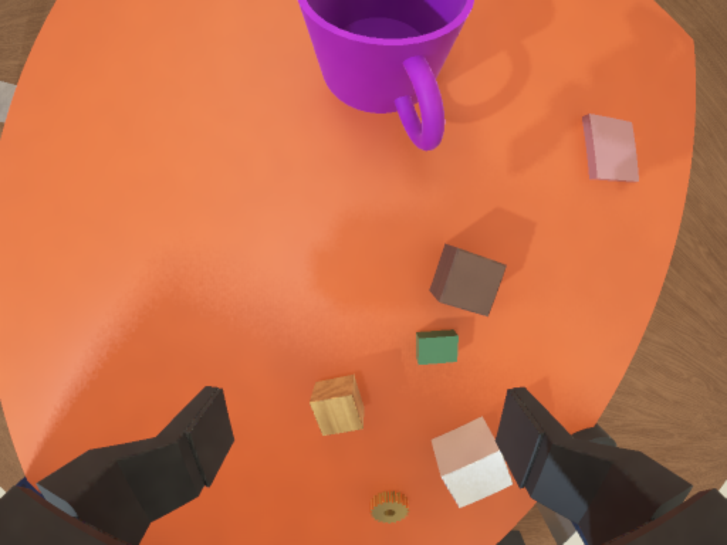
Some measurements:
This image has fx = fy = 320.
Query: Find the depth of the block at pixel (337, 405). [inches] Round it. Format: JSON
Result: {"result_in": 7}
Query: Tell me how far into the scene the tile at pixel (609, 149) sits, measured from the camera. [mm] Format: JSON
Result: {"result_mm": 174}
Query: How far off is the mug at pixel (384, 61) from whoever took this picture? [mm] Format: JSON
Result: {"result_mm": 114}
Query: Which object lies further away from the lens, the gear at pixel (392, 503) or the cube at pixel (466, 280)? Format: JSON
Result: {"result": "gear"}
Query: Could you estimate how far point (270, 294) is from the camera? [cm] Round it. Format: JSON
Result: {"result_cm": 20}
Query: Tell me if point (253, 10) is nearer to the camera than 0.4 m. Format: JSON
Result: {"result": true}
